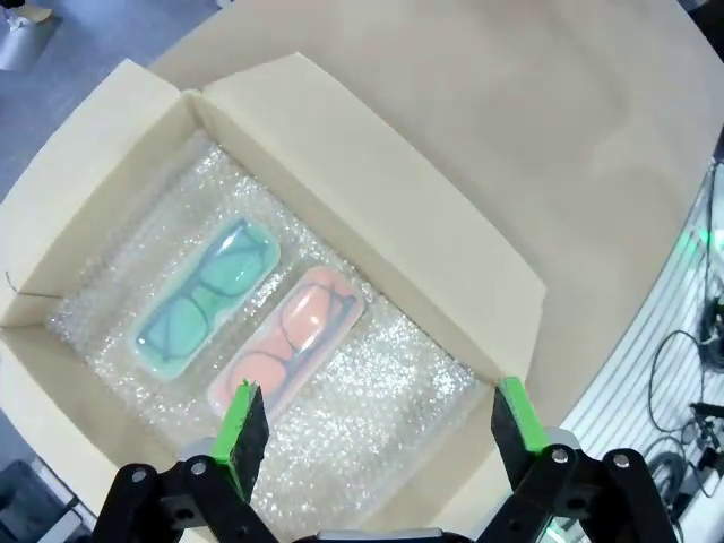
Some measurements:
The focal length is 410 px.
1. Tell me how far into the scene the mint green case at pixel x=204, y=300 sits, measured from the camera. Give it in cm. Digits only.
32.6
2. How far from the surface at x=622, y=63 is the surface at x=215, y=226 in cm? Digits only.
58.4
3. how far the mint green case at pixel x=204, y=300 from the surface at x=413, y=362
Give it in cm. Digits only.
19.8
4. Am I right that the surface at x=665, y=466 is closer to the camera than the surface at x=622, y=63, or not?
No
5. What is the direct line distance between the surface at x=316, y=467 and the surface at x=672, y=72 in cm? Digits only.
77.4
